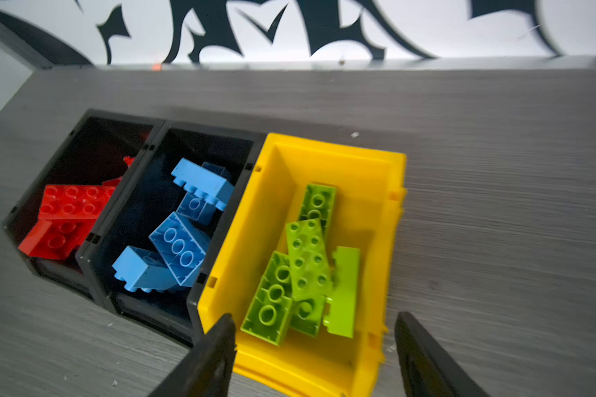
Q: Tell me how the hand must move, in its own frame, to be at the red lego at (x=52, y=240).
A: left by 27.3 cm; down by 6.3 cm; forward by 13.3 cm
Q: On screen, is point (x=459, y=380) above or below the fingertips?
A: below
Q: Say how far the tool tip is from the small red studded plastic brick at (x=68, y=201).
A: approx. 27.9 cm
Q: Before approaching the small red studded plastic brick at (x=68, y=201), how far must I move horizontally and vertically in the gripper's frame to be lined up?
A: left by 24.2 cm; down by 2.3 cm
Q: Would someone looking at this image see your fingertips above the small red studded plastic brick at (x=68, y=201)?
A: no
